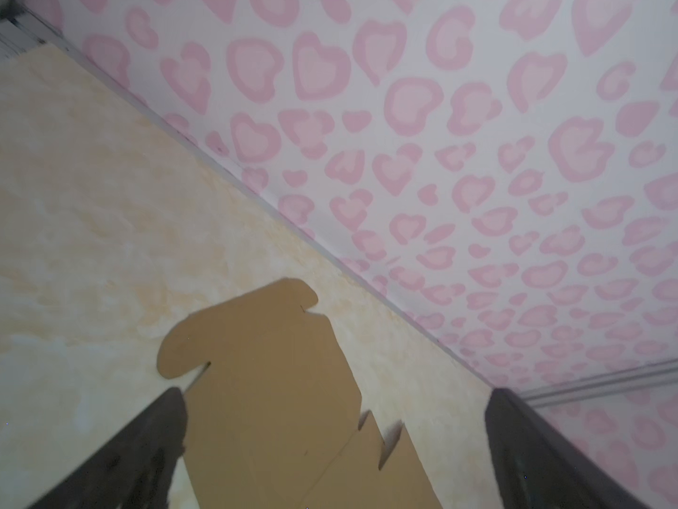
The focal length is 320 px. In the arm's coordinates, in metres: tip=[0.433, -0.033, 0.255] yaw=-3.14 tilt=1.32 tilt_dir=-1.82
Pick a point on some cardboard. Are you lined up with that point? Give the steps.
Cardboard: at (282, 448)
Spot straight below the gripper: (79, 489)
Offset right in the image: about 0.168 m
Offset up in the image: about 0.043 m
Image right, in the arm's axes = (cos(yaw), sin(yaw)) = (cos(-3.14), sin(-3.14)) = (-1.000, -0.002)
Image up, in the arm's axes = (-sin(yaw), cos(yaw)) = (0.002, -1.000)
Move = offset right * image right + offset up * image up = 0.168 * (-1.000, -0.002) + 0.043 * (0.002, -1.000) = (-0.168, -0.043) m
Goal = tip + move = (0.433, -0.033) + (-0.168, -0.043) = (0.265, -0.076) m
Length of the move = sqrt((-0.168)^2 + (-0.043)^2) = 0.173 m
Lined up (within 0.02 m)? 0.173 >= 0.02, so no
